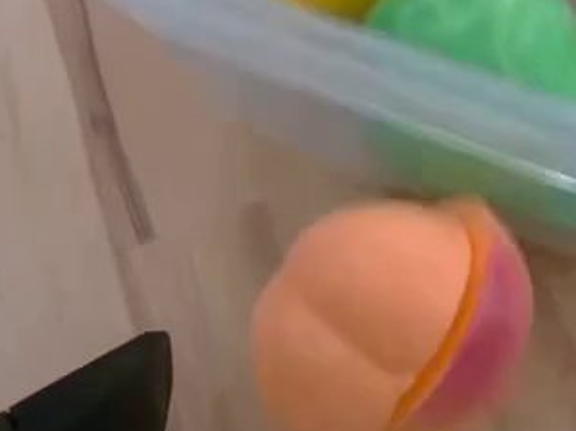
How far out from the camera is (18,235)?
16.4cm

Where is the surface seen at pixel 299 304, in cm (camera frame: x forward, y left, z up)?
(11.1, -0.2, -1.6)

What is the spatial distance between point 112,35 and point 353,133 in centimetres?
8.5

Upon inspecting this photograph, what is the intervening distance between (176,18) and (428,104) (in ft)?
0.148

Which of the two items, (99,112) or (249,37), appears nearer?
(249,37)

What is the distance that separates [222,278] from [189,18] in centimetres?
6.9

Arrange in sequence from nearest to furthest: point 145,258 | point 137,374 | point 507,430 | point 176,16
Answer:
point 137,374
point 176,16
point 507,430
point 145,258

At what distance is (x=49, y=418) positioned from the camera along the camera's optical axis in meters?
0.072

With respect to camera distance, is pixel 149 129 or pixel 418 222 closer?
pixel 418 222

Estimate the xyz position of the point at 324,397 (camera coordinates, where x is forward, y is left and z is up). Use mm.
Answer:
(107, -6, -32)

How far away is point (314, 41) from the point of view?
0.331 ft

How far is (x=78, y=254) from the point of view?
16.1 cm

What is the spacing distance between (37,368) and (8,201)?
0.047 meters

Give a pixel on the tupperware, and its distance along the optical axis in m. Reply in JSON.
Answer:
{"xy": [523, 137], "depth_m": 0.097}

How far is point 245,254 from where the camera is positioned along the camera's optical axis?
158 mm

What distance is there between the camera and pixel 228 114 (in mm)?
176

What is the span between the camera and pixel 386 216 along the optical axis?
0.365 feet

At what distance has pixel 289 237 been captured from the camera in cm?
16.0
